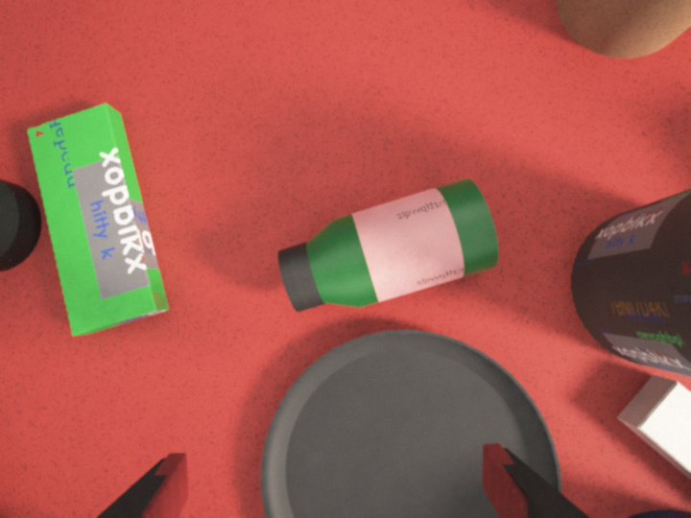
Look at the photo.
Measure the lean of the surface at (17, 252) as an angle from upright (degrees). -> About 0 deg.
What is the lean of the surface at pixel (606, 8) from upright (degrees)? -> About 2 deg.
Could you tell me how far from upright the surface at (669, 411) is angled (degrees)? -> About 90 deg.
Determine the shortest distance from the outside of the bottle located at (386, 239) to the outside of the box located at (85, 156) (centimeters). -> About 6.8 cm.
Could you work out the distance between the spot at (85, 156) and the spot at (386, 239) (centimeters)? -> About 16.1 cm.
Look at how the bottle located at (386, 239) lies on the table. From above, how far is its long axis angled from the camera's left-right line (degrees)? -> About 17 deg.
